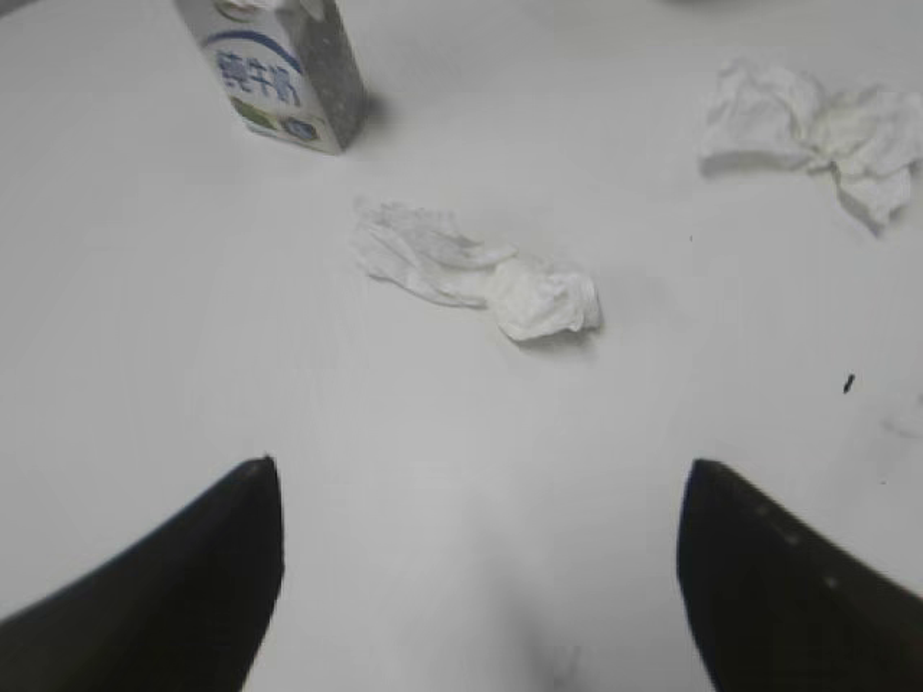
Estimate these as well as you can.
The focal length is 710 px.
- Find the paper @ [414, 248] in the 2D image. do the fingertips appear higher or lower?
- lower
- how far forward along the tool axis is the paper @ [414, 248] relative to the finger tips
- 9.1 in
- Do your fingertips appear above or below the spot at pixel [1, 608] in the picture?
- above
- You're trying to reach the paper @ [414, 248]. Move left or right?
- left
